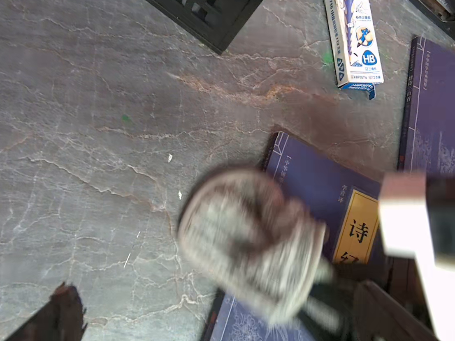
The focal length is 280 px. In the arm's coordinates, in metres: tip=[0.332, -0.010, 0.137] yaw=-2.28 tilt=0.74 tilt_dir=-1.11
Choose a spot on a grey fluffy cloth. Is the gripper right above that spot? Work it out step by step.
Grey fluffy cloth: at (250, 236)
Going straight down, the gripper lands at: (163, 245)
Offset right in the image ≈ 0.057 m
Offset up in the image ≈ 0.008 m
Image right, in the arm's axes = (cos(yaw), sin(yaw)) = (cos(-2.28), sin(-2.28)) = (-0.651, -0.759)
Image up, in the arm's axes = (-sin(yaw), cos(yaw)) = (0.759, -0.651)
Move = offset right · image right + offset up · image up = 0.057 · (-0.651, -0.759) + 0.008 · (0.759, -0.651) = (-0.031, -0.048) m
New position = tip + move = (0.332, -0.010) + (-0.031, -0.048) = (0.301, -0.058) m
Distance to move = √((-0.031)² + (-0.048)²) = 0.057 m
Lined up (within 0.02 m)? 0.057 ≥ 0.02, so no
